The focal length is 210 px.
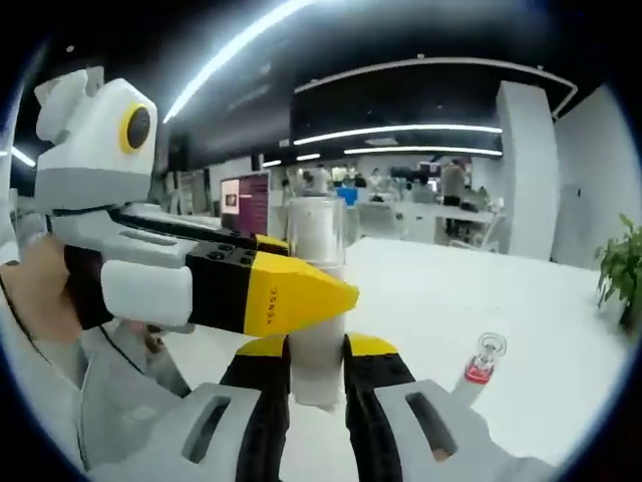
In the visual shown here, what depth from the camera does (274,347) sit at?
9.0 centimetres

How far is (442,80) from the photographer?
2.17 meters

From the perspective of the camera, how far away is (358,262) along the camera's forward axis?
0.90m

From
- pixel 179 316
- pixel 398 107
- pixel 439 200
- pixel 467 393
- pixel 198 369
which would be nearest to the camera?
pixel 179 316

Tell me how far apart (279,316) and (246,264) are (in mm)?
22

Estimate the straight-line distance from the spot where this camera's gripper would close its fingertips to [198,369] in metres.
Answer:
0.39

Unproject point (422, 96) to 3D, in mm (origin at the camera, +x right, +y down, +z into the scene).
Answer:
(1856, -2552, 2754)

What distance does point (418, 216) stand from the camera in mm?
2234

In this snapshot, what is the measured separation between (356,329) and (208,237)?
44.2 centimetres

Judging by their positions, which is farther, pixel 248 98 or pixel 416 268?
pixel 416 268

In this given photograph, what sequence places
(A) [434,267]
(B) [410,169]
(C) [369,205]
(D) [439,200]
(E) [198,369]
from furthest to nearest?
(B) [410,169]
(D) [439,200]
(C) [369,205]
(A) [434,267]
(E) [198,369]

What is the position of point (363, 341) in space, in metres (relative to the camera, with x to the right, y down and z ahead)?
(0.022, 0.048, 0.093)

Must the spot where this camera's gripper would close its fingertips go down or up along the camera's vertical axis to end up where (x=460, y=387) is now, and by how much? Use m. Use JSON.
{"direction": "down", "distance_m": 0.121}

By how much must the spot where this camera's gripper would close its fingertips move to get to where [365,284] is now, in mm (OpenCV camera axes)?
(151, 87, 564)

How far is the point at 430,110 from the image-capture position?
3.12m

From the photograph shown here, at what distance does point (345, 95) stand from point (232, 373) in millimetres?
4093

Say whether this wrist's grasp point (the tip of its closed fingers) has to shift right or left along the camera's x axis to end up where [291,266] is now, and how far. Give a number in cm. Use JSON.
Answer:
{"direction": "left", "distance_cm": 2.0}

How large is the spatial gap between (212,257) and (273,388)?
0.05 meters

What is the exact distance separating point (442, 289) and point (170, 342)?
0.81 m

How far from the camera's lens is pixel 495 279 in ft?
1.95

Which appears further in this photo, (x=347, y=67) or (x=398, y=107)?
(x=398, y=107)

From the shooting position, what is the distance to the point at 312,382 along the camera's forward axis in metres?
0.09

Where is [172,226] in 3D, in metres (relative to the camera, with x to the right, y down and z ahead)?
(-0.081, -0.009, 0.099)

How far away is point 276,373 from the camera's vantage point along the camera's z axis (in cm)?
7.1

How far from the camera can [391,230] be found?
2.03 metres

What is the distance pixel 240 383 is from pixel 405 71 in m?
3.67
